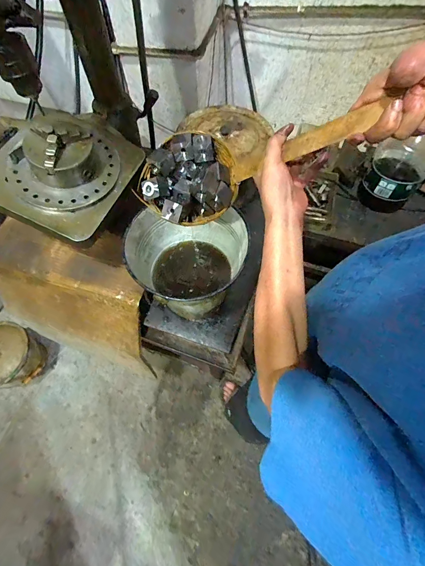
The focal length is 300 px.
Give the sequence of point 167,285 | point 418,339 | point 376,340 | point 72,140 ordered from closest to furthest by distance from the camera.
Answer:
point 418,339
point 376,340
point 72,140
point 167,285

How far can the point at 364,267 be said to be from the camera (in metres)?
0.350

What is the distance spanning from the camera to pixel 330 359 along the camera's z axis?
0.297 m

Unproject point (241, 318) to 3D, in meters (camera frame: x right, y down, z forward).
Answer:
(0.070, 0.084, 0.770)

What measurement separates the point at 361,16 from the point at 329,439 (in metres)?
1.334

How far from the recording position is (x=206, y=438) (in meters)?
1.261

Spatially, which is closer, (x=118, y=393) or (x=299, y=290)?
(x=299, y=290)

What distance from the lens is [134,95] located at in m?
1.188

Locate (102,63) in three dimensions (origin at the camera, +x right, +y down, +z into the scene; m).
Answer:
(-0.232, -0.463, 0.572)

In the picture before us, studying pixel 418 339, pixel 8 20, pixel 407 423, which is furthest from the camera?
pixel 8 20

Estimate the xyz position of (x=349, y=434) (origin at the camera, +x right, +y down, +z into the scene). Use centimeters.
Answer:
(9.2, 10.0, 22.0)

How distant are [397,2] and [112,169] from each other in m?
1.101

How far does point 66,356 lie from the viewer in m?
1.367

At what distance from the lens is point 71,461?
1.247 meters

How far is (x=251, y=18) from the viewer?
3.425 ft

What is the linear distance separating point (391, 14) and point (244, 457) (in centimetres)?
165.8

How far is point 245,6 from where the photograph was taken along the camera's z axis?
1010 millimetres

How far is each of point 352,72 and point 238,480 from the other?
1642 millimetres

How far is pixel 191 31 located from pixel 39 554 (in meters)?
1.933

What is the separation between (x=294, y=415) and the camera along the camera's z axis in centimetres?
27.9

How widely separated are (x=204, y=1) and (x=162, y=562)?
6.468ft

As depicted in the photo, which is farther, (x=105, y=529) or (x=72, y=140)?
(x=105, y=529)

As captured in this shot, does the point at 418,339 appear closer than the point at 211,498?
Yes
